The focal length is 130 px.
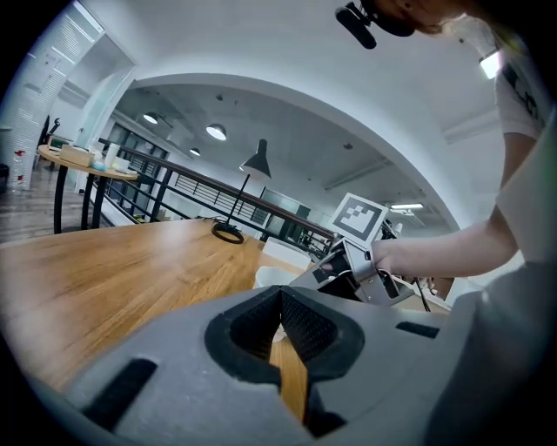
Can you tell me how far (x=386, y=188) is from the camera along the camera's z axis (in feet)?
11.192

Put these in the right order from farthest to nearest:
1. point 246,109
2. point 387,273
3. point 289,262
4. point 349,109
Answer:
point 246,109, point 349,109, point 289,262, point 387,273

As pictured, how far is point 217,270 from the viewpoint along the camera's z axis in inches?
10.81

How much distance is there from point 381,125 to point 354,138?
1746 mm

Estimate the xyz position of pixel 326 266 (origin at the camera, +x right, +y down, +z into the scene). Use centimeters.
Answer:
(7.2, 6.7, 18.1)

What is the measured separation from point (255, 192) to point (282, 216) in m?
5.216

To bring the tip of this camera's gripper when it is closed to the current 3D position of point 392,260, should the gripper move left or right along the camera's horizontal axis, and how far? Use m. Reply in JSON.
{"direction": "right", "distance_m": 0.161}

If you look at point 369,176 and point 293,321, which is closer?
point 293,321

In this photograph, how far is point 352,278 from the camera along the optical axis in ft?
0.549

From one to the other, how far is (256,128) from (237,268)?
4.367m

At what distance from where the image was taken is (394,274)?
149 mm

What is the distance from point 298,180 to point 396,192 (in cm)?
373.2

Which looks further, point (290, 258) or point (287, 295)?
point (290, 258)

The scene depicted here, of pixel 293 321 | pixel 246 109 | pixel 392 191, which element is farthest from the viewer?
pixel 392 191

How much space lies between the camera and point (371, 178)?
342.5 cm

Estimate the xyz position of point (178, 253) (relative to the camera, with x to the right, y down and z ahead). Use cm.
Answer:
(-22.8, 7.4, 25.4)

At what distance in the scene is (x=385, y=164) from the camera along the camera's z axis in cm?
260.3

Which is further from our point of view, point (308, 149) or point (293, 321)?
point (308, 149)

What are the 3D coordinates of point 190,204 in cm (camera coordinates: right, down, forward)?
(-374.3, -74.4, 493.3)

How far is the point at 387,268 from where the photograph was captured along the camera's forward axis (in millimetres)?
153

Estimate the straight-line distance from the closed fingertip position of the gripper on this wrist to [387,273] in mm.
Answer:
158

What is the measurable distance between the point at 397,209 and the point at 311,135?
3.646m

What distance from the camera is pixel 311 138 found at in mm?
3115

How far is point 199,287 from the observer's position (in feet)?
0.652

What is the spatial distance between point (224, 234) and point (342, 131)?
3301 mm

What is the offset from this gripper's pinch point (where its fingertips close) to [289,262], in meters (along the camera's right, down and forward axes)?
(0.040, 0.124, 0.439)

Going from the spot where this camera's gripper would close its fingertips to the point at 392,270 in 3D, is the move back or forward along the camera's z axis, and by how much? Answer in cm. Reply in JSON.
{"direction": "forward", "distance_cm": 4.0}
